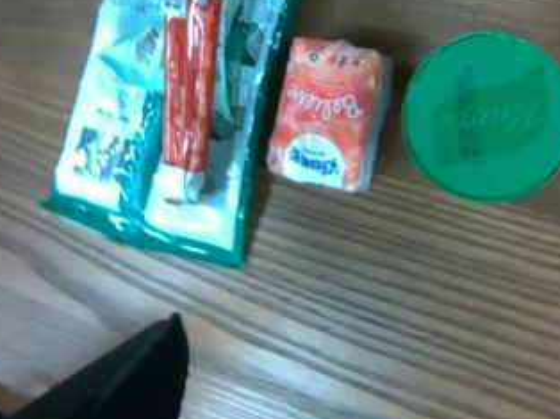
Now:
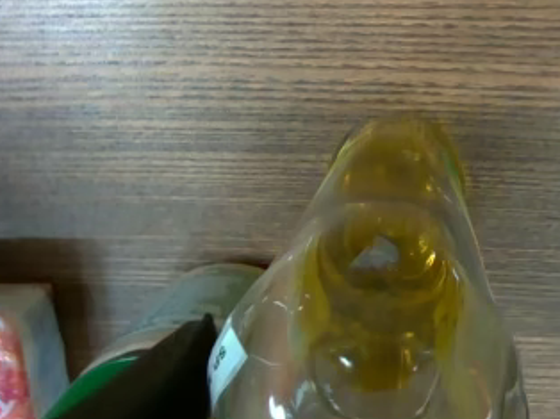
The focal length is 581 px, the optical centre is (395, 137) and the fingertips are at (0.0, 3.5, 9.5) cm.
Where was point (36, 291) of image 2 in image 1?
[389, 58]
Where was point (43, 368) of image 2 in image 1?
[379, 104]
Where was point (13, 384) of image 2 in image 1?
[367, 98]
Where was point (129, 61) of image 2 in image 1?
out of view
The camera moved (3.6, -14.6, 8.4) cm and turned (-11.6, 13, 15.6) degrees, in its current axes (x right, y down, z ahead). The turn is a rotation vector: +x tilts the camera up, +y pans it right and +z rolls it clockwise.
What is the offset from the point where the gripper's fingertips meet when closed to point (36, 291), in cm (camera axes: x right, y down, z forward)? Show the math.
Same point in image 1: (389, 58)
Lens distortion: small
With the camera's turn undone = (389, 58) rotated by (11.6, -13, -15.6) degrees = (212, -47)
Shift in y = -47 - 291 = -338 px
Pixels from centre = -47 - 137 = -184 px
Depth = (focal length × move down - pixels from centre × move ahead) / shift = (581 × (-14.6) - (-184) × 8.4) / (-338) = (-8482.6 - (-1545.6)) / (-338) = -6937 / (-338) = 20.5 cm
Right of the camera = (x - centre x) × depth / focal length = (36 - 395) × 20.5 / 581 = -12.7 cm
Down from the camera = (y - centre y) × depth / focal length = (291 - 137) × 20.5 / 581 = 5.4 cm
From the fingertips = (right, down, depth) - fingertips = (-12.7, 5.4, 20.5) - (0.0, 3.5, 9.5) = (-12.7, 1.9, 11.0) cm
Would the fingertips close on that exact spot? no
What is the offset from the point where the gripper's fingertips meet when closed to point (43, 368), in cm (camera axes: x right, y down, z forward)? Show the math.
Same point in image 1: (379, 104)
Lens distortion: small
With the camera's turn undone = (379, 104) rotated by (11.6, -13, -15.6) degrees = (217, 5)
Shift in y = 5 - 368 = -363 px
Pixels from centre = 5 - 137 = -132 px
Depth = (focal length × move down - pixels from centre × move ahead) / shift = (581 × (-14.6) - (-132) × 8.4) / (-363) = (-8482.6 - (-1108.8)) / (-363) = -7373.8 / (-363) = 20.3 cm
Right of the camera ≈ -12.5 cm
Down from the camera ≈ 8.2 cm
From the fingertips = (right, down, depth) - fingertips = (-12.5, 8.2, 20.3) - (0.0, 3.5, 9.5) = (-12.5, 4.7, 10.8) cm
Would the fingertips close on that exact spot? no
